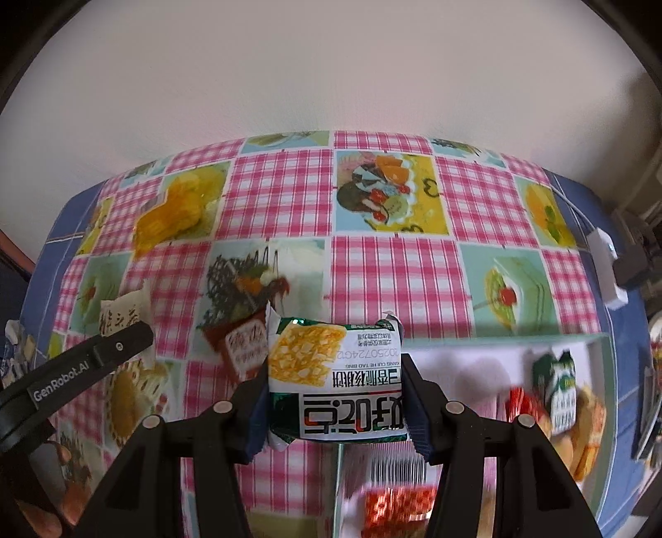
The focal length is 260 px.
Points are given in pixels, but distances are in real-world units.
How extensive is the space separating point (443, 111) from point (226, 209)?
0.990 ft

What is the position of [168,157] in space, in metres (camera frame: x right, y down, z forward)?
(-0.272, -0.219, 0.305)

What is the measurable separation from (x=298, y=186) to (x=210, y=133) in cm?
18.2

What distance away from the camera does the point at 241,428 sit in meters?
0.07

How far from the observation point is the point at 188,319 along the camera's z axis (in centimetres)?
21.1

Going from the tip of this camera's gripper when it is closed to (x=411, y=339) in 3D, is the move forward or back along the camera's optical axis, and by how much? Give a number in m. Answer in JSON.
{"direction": "forward", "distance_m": 0.068}

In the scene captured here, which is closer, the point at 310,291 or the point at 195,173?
the point at 310,291

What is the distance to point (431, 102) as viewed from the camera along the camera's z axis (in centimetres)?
24.2

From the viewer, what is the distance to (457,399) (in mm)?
173

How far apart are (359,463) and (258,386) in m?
0.09

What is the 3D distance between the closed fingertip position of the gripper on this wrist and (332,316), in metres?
0.08

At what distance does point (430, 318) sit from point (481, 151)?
27.0 cm

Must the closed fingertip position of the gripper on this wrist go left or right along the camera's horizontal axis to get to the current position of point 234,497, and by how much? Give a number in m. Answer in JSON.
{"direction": "left", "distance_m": 0.024}

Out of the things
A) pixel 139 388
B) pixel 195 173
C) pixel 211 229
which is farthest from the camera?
pixel 195 173

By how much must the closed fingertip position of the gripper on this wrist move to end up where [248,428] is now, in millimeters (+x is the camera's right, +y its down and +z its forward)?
(-29, 7, -61)

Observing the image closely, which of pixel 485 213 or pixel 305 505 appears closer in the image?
pixel 305 505

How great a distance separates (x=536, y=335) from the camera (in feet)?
0.63

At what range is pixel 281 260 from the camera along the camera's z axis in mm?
232

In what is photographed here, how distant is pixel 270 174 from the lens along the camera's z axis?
0.885ft

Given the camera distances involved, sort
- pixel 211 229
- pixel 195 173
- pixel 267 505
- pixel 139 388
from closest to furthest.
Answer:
pixel 267 505 → pixel 139 388 → pixel 211 229 → pixel 195 173

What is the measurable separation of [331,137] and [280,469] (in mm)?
362

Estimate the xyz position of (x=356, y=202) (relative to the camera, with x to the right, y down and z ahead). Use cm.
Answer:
(2.2, -9.2, 25.3)

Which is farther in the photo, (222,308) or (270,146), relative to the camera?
(270,146)

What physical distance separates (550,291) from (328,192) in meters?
0.27

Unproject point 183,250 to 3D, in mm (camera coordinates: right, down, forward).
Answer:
(-168, -45, 242)

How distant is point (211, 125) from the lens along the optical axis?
272mm

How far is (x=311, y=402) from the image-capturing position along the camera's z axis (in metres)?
0.09
